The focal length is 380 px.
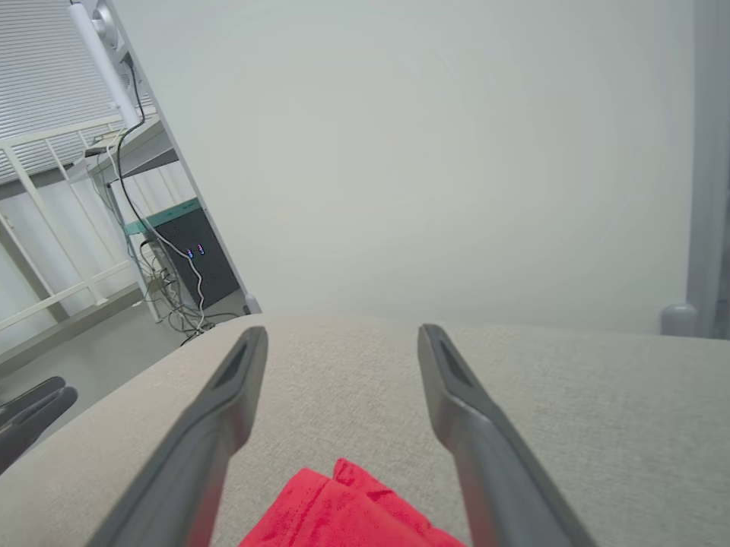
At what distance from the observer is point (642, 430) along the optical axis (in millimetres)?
207

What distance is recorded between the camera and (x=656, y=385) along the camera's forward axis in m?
0.233

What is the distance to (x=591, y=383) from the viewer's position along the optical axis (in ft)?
0.832

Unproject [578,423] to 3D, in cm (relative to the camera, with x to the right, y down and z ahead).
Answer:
(12.8, 9.0, 22.5)

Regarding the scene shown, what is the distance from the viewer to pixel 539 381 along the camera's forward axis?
270mm

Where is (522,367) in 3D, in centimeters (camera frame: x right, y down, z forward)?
(12.1, 7.2, 29.1)

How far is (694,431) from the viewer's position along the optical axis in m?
0.195

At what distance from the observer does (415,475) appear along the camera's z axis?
21.6 cm

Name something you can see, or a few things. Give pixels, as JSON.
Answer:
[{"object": "black cabinet", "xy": [204, 257]}]

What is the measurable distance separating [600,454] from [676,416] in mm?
49

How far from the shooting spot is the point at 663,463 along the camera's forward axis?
0.184 m

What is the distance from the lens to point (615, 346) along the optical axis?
0.279m
